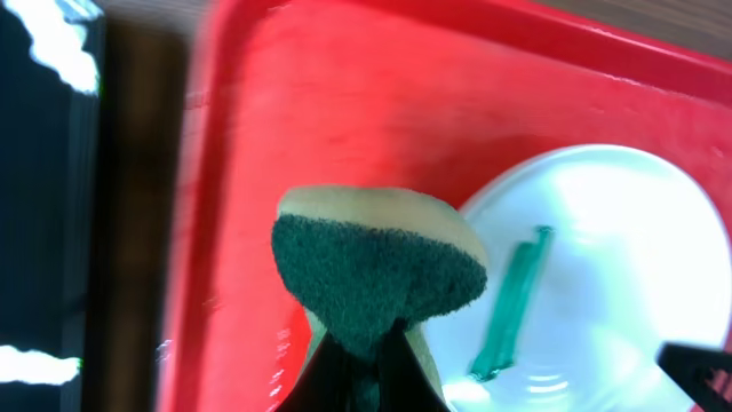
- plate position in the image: (605, 252)
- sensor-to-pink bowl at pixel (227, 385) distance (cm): Not visible
